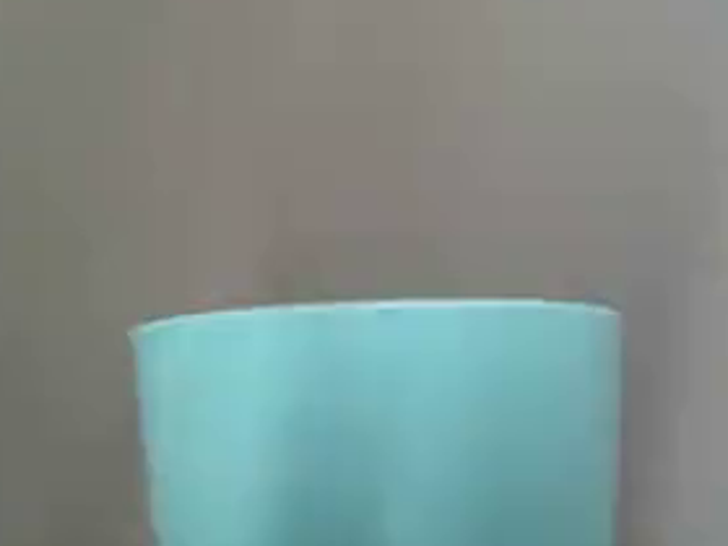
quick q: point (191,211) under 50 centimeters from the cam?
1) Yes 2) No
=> 1
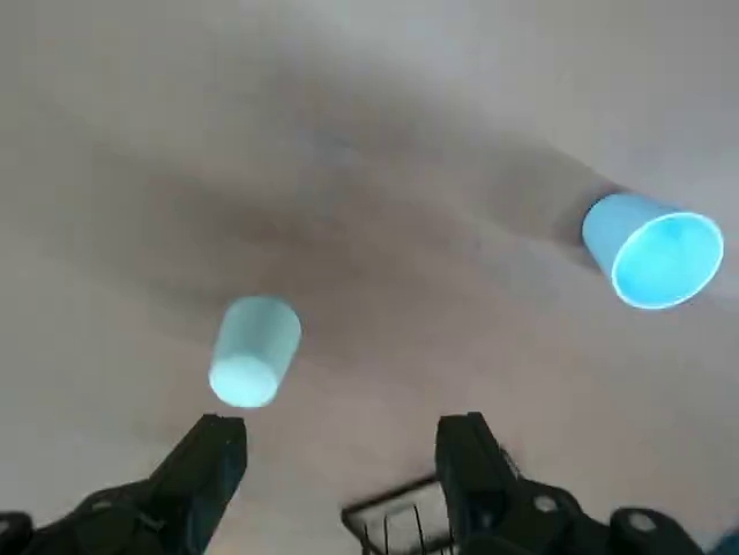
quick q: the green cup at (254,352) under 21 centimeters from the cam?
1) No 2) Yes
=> 1
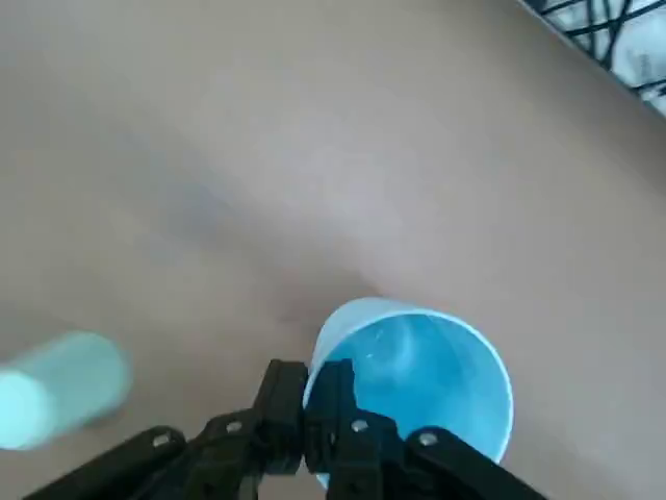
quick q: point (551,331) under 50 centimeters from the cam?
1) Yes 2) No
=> 1
